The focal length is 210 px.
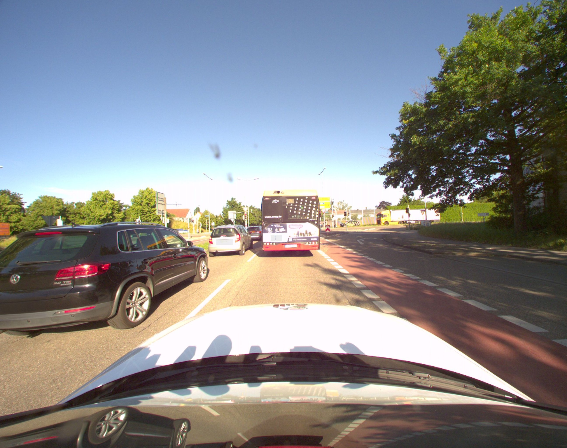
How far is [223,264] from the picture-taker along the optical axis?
837 centimetres

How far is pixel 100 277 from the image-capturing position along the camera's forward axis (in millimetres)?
2850

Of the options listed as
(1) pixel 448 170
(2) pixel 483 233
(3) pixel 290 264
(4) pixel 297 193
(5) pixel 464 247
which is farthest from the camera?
(2) pixel 483 233

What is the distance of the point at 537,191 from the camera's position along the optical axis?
1513cm

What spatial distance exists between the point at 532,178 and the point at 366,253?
14177 mm

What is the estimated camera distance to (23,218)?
55.9m

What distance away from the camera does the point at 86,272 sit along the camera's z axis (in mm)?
2826

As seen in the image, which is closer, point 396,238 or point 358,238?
point 396,238

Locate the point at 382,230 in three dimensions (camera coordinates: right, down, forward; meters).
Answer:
(14.09, 1.09, 31.56)

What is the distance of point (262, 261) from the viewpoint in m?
8.68

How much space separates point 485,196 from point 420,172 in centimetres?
619

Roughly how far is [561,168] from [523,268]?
514 inches

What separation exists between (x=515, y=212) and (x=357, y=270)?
11.3m

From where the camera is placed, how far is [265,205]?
9.22 m

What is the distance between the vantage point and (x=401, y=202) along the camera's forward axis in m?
70.6

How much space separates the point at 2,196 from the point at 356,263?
8856 centimetres

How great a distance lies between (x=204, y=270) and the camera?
599 centimetres

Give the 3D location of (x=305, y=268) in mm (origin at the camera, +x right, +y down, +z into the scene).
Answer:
(628, 1523, 7227)

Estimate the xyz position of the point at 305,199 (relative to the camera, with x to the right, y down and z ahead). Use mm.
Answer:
(771, -976, 9175)

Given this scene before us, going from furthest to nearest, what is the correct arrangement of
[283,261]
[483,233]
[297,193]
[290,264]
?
[483,233] → [297,193] → [283,261] → [290,264]

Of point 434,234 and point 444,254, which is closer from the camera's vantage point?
point 444,254

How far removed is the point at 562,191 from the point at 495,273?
1739 cm
